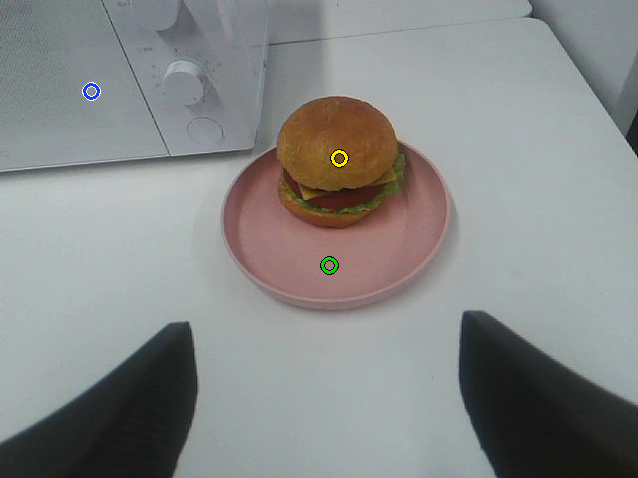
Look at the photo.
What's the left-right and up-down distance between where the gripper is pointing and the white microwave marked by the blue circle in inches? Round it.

left by 7; up by 0

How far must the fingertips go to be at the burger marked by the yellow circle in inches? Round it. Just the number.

12

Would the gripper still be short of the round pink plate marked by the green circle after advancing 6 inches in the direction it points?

Yes

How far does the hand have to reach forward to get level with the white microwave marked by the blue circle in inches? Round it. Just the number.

15

